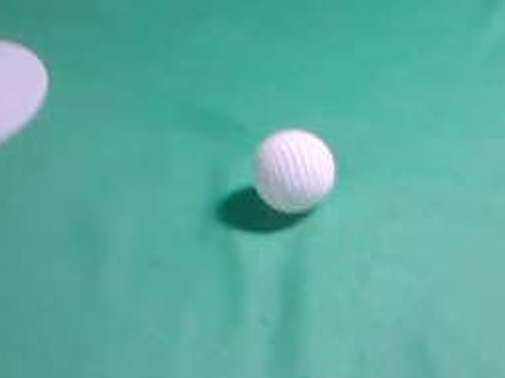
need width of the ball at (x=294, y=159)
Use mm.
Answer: ~39 mm.
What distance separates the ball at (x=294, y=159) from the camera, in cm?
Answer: ~46.4 cm.
